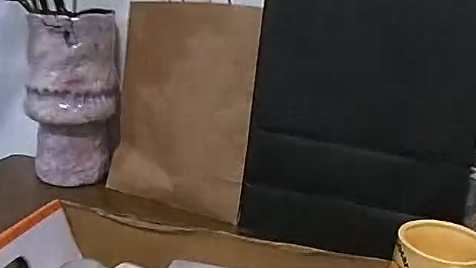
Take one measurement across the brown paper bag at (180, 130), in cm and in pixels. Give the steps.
Actual size: about 26.5 cm
Endpoints: (171, 205), (197, 2)
Size in pixels = sqrt((197 - 171)^2 + (205 - 2)^2) = 205 px
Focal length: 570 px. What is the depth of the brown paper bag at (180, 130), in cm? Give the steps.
Distance = focal length * actual size / size in pixels = 570 * 26.5 / 205 = 73.7 cm
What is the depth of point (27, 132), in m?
0.919
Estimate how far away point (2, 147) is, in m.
0.948
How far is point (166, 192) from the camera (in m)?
0.743
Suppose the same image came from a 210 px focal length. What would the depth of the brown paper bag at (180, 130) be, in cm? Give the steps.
Distance = focal length * actual size / size in pixels = 210 * 26.5 / 205 = 27.1 cm
